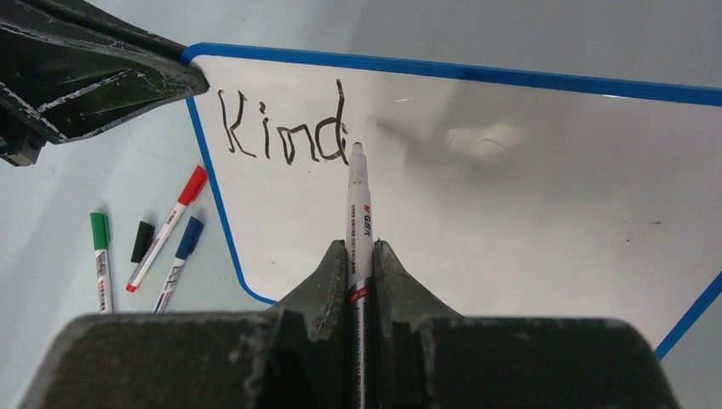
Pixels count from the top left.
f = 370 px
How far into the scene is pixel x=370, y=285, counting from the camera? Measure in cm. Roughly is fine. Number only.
11
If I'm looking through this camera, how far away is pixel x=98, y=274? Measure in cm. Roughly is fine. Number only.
37
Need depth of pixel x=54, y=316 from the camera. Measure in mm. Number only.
380
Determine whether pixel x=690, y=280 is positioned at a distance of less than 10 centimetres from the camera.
no
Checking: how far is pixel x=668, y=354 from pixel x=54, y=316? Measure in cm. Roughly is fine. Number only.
56
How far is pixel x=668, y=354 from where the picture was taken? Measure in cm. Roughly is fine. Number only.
27
